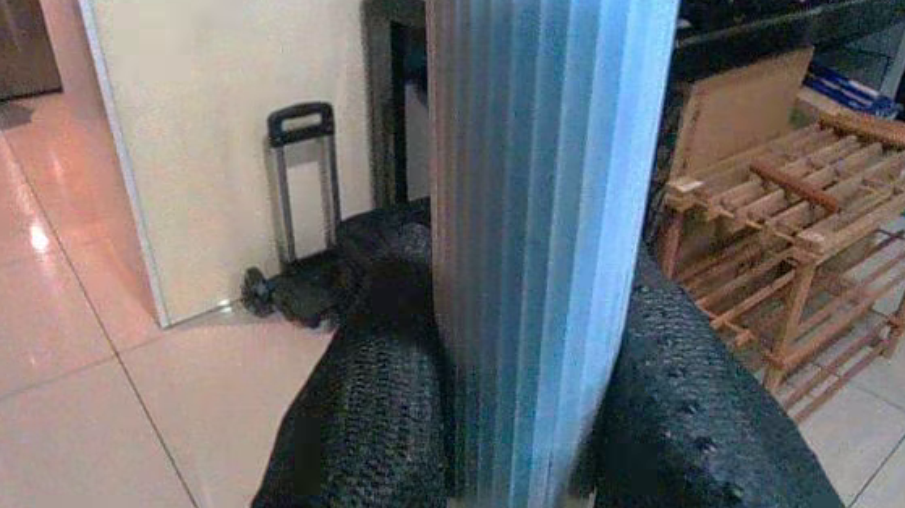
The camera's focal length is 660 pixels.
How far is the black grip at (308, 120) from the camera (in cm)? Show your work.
Real span ≈ 14.1 cm
Endpoints: (267, 130), (332, 115)
Span in the image = √((332 - 267)² + (130 - 115)²) = 67 px
Depth = focal length · real span / span in the image = 660 · 14.1 / 67 = 138.9 cm
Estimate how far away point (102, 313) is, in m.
1.418
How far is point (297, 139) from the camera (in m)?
1.357
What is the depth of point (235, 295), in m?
1.452
